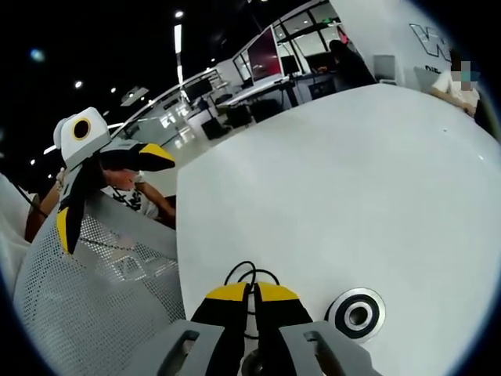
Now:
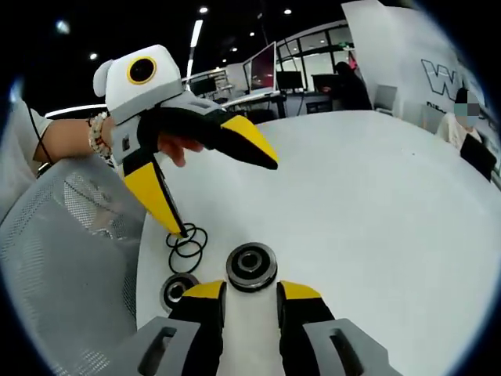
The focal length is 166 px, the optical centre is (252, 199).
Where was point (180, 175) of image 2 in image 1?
[206, 192]
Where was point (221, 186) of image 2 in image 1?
[268, 202]
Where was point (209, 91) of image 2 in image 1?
[205, 92]
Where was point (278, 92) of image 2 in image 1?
[287, 77]
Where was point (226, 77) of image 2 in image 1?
[219, 76]
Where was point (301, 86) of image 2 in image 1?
[298, 70]
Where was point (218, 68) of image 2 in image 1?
[208, 69]
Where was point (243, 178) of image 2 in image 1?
[293, 188]
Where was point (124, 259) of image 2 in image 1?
[166, 318]
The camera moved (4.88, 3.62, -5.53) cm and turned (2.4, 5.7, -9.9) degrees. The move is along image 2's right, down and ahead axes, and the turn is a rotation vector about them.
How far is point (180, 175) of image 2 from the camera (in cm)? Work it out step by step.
Match in image 1: (206, 192)
Lens distortion: too large to triangulate
Depth by eye ~ 33.6 cm
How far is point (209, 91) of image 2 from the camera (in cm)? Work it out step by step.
Match in image 1: (205, 92)
Lens distortion: too large to triangulate
Depth by eye ~ 277.6 cm
